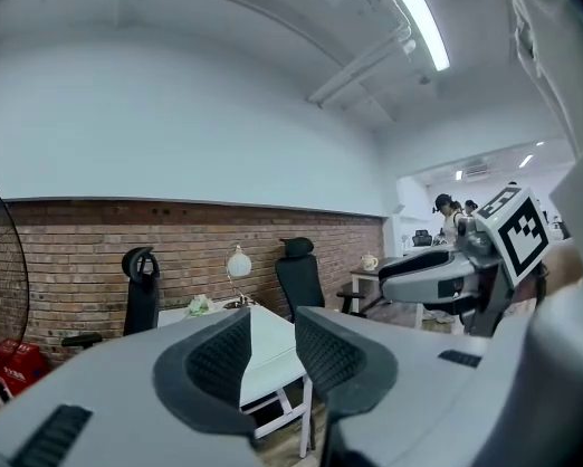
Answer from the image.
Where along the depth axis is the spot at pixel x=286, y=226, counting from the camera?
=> 1.47 m
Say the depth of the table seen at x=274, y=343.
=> 0.59 m
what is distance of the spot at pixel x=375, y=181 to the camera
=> 2.49 m
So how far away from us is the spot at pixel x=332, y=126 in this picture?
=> 1.84 m
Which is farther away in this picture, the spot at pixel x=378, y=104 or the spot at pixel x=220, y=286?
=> the spot at pixel x=378, y=104
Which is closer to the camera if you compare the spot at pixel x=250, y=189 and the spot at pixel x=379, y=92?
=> the spot at pixel x=250, y=189
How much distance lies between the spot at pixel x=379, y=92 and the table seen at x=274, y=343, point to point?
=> 2.93 m
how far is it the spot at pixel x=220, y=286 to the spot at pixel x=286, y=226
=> 0.74 m
